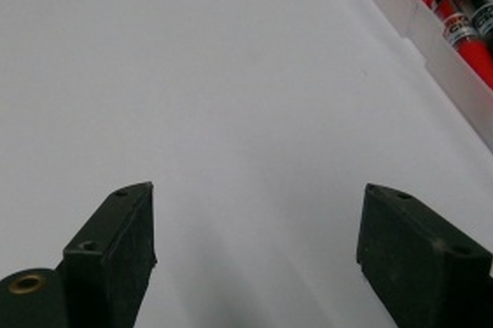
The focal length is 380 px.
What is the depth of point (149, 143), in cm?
17.3
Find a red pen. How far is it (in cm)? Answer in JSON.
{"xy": [471, 53], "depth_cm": 15.8}
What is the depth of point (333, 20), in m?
0.199
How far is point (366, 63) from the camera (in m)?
0.180
